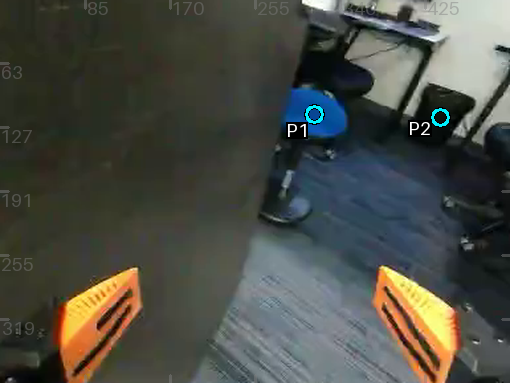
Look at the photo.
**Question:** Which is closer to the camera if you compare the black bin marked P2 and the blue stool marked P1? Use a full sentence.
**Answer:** In the depth comparison of the black bin marked P2 and the blue stool marked P1, the closer one is the blue stool.

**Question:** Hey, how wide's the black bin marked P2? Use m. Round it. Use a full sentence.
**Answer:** The estimated width of the black bin marked P2 is 0.3 metres.

